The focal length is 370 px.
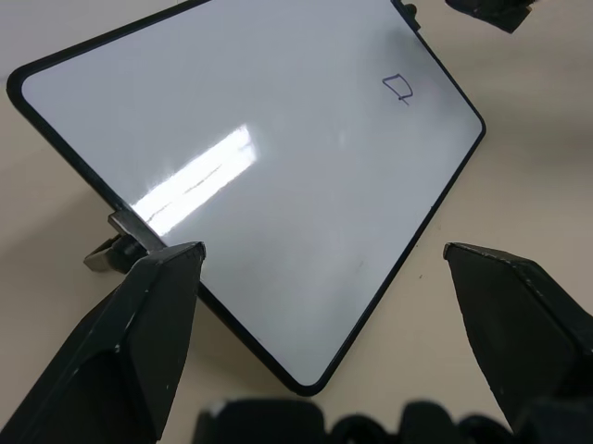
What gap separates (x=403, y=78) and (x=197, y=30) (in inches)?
6.28

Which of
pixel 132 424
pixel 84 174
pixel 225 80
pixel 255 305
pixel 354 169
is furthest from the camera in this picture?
pixel 354 169

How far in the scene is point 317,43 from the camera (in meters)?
0.245

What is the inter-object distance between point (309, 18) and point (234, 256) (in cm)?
17.5

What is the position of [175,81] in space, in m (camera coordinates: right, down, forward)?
(-0.062, -0.073, 0.186)

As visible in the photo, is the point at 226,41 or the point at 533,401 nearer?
the point at 533,401

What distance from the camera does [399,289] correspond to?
0.223 meters

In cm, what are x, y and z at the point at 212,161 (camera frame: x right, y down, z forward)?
(-4.3, -3.2, 18.6)

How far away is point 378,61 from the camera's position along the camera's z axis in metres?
0.272

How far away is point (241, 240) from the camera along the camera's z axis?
0.184m

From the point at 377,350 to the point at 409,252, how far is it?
0.068 m

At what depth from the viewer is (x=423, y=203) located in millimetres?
254

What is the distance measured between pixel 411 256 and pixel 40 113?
8.39 inches

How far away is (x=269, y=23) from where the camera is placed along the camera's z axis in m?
0.228

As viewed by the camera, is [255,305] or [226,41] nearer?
[255,305]

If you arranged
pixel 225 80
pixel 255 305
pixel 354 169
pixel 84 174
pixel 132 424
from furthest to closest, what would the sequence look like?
1. pixel 354 169
2. pixel 225 80
3. pixel 255 305
4. pixel 84 174
5. pixel 132 424

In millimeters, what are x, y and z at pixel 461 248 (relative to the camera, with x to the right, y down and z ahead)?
(44, 7, 97)

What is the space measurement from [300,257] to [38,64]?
14.9 cm

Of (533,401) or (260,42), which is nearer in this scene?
(533,401)

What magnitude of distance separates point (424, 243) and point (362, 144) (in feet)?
0.256

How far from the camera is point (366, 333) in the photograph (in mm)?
207

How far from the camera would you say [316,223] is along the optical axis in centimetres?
20.8

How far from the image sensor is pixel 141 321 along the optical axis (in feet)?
0.206
